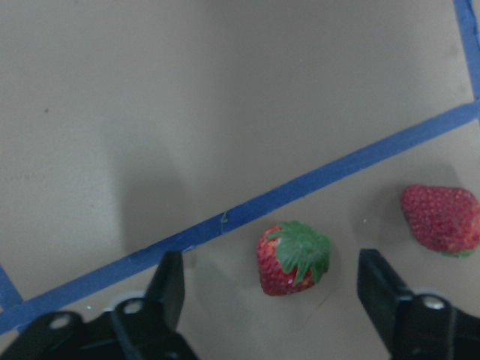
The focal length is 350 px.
true width of the strawberry at [292, 251] ... 30 mm.
camera range to the strawberry at [292, 251] ... 140 mm.
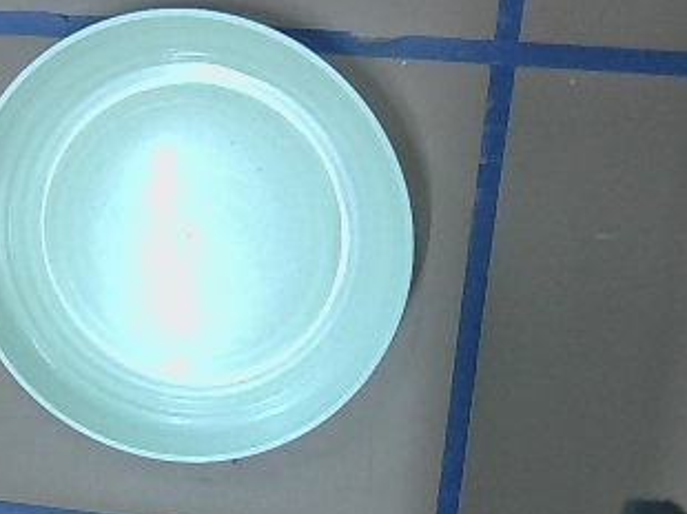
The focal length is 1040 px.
true width of the plate at [185, 231] ... 195 mm.
camera range to the plate at [185, 231] ... 457 mm.
